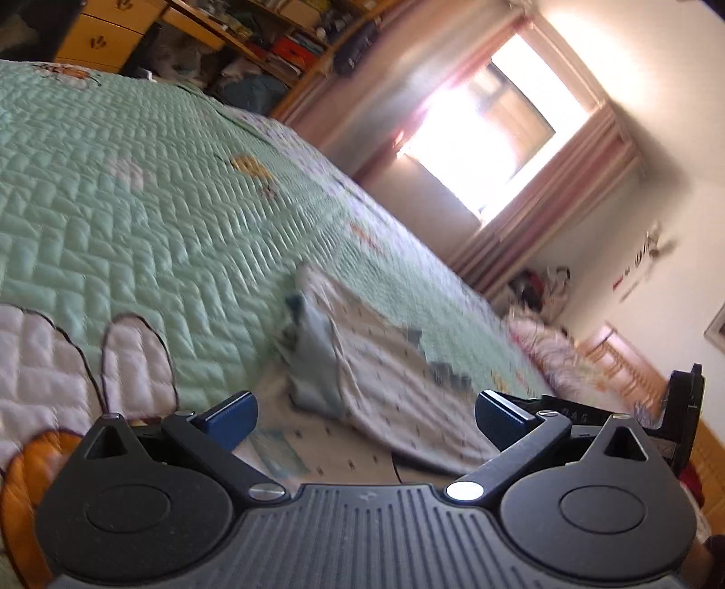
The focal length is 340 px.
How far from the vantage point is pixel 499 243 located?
2.47m

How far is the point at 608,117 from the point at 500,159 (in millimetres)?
1127

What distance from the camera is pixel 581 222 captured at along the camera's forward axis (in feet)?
7.93

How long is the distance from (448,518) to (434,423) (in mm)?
229

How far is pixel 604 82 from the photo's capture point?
1725mm

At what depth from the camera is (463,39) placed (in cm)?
179.0

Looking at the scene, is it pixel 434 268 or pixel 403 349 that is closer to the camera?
pixel 403 349

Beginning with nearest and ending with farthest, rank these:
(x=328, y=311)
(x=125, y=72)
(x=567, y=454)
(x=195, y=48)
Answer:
(x=567, y=454) < (x=328, y=311) < (x=125, y=72) < (x=195, y=48)

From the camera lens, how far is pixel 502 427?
112 millimetres

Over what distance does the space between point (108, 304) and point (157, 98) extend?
0.47 meters

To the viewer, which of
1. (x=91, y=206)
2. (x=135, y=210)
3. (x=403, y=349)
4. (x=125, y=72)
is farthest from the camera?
(x=125, y=72)

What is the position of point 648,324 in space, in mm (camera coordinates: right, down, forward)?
(1841, 72, 1646)

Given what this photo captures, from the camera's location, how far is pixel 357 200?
44.70 inches

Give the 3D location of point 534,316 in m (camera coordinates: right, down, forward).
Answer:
(1.252, 0.018, 2.319)

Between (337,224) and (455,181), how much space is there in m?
2.25

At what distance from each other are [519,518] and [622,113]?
10.739 feet

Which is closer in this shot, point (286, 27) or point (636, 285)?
point (286, 27)

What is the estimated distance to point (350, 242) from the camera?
0.55m

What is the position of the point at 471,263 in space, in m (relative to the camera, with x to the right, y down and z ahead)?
(0.817, -0.392, 2.545)

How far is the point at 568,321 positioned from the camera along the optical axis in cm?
229.6

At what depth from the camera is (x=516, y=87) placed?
8.169 ft

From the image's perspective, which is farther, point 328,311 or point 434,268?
point 434,268

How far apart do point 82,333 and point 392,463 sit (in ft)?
0.61
